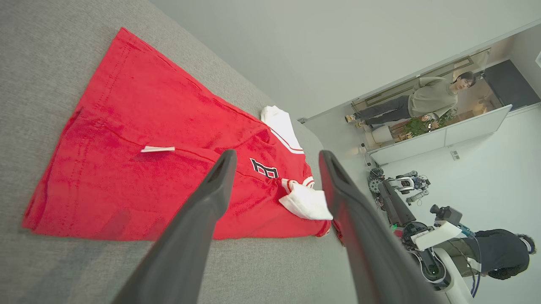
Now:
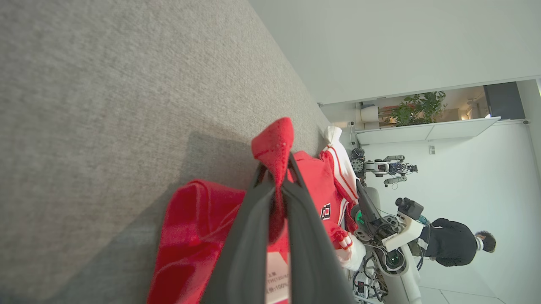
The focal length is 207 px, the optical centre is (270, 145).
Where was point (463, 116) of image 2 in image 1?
[478, 116]
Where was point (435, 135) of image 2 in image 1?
[452, 138]
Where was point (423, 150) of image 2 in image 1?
[446, 158]
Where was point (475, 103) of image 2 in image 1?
[487, 101]
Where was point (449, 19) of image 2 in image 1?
[369, 15]
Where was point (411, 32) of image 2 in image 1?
[345, 35]
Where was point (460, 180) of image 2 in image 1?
[496, 180]
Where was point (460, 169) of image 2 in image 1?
[492, 169]
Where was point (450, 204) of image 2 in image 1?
[494, 209]
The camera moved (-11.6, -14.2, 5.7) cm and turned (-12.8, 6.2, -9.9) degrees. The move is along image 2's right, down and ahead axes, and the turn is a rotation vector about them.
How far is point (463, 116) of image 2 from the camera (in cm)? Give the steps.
Match in image 1: (478, 116)
Lens distortion: too large to triangulate
Depth ≈ 288.3 cm
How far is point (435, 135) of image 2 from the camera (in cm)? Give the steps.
Match in image 1: (452, 138)
Lens distortion: too large to triangulate
Depth ≈ 244.8 cm
